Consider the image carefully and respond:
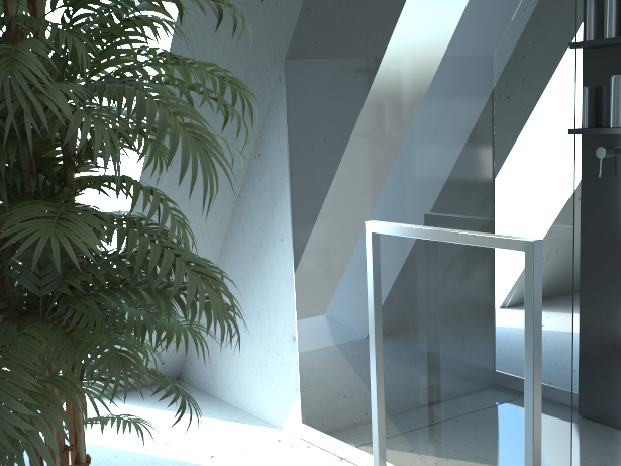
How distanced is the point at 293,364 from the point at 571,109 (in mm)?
1523

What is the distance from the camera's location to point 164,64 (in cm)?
181

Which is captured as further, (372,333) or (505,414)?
(372,333)

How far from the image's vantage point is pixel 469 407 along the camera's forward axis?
8.29 feet

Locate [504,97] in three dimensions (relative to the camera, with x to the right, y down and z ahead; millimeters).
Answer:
(487, -339, 2304)

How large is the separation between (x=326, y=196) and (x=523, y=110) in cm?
88

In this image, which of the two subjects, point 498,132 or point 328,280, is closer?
point 498,132

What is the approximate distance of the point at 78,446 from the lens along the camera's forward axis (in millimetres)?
1846

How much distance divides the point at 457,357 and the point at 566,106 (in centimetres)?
78

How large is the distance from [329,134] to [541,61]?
887 millimetres

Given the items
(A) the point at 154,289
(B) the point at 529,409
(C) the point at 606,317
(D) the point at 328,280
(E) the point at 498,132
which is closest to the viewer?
(A) the point at 154,289

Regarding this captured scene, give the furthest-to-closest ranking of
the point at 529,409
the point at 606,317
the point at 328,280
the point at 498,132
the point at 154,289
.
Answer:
the point at 606,317
the point at 328,280
the point at 498,132
the point at 529,409
the point at 154,289

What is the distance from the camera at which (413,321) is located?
269 centimetres

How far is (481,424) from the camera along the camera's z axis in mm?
2494

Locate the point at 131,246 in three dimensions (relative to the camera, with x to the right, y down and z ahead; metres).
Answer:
(-0.31, 0.02, 1.55)

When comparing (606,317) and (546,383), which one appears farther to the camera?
(606,317)

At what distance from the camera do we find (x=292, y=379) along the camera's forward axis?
10.8 feet

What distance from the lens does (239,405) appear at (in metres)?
3.65

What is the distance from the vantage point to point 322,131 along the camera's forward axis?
2961 mm

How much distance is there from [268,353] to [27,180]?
179 cm

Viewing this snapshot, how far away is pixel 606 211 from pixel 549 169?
1.12 meters

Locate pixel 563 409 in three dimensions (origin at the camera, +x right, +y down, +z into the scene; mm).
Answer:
(634, 443, 2246)

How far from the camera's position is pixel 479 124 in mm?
2385
